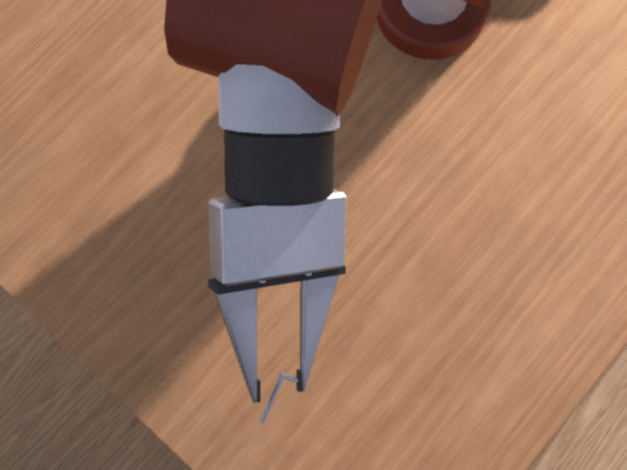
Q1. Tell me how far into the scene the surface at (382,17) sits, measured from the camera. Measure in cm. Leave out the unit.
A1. 83.9

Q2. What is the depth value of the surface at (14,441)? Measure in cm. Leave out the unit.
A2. 137.4

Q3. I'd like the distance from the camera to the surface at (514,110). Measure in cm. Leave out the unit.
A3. 84.4

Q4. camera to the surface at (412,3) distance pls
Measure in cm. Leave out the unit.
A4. 81.3

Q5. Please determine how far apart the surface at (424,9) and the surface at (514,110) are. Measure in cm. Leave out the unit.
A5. 15.3

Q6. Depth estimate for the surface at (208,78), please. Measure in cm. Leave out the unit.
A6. 85.7

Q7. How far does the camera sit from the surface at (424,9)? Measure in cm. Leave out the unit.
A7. 80.8

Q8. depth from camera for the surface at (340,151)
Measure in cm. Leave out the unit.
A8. 83.4

